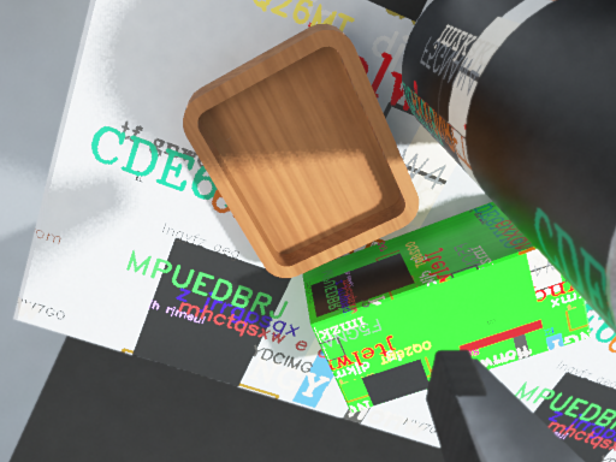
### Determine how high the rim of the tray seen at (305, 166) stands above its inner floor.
1.0 cm

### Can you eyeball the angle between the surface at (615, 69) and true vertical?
0 deg

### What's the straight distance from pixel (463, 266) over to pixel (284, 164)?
6.8 cm

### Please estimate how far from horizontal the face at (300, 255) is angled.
87 deg

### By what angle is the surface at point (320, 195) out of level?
0 deg

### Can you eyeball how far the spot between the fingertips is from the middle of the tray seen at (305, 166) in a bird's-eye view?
2.7 cm

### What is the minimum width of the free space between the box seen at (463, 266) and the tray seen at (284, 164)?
0.6 cm

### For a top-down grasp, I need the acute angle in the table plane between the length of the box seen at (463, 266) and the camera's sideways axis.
21 deg

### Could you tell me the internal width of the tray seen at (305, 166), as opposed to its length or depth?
4.9 cm

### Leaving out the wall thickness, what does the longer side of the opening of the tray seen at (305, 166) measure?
6.2 cm

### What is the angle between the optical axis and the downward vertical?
26 deg

